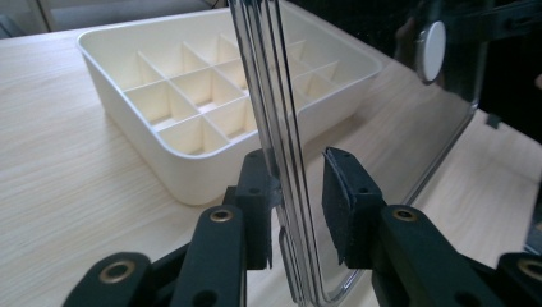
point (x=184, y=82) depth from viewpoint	0.30 meters
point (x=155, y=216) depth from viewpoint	0.24 meters
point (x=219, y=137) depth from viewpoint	0.26 meters
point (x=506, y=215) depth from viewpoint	0.32 meters
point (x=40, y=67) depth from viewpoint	0.33 meters
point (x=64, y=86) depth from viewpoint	0.32 meters
